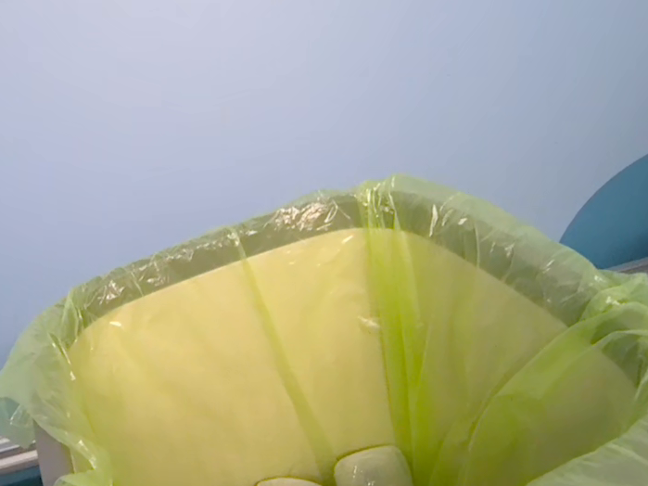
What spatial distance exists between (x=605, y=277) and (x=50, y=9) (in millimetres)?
389

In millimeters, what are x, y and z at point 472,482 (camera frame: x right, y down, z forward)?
(83, 133, 374)

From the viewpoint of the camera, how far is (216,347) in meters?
0.381

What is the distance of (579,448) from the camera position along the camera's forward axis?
0.955 feet

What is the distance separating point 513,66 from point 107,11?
1.113 ft

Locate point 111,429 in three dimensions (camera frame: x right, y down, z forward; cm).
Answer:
(-12.3, 10.1, 33.3)

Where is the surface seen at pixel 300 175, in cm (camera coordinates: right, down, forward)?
(-2.6, -5.0, 56.5)

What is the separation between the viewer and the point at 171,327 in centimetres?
36.1

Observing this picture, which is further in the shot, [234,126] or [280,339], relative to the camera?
[234,126]

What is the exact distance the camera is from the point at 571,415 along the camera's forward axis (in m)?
0.294

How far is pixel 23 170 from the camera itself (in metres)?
0.478

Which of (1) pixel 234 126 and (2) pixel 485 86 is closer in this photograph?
(1) pixel 234 126

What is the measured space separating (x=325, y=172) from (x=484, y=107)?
0.479 feet

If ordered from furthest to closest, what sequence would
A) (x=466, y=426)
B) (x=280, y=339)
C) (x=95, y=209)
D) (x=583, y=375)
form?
1. (x=95, y=209)
2. (x=280, y=339)
3. (x=466, y=426)
4. (x=583, y=375)

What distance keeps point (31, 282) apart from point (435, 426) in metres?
0.355

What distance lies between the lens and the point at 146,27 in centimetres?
47.0

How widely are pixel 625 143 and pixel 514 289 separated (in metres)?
0.400

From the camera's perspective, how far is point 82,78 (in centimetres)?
46.8

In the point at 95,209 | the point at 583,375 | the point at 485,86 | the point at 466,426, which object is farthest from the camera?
the point at 485,86

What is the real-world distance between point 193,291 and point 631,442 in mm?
233

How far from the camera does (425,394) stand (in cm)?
40.6

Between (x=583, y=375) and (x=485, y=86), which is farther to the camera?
(x=485, y=86)

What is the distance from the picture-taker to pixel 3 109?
0.455m
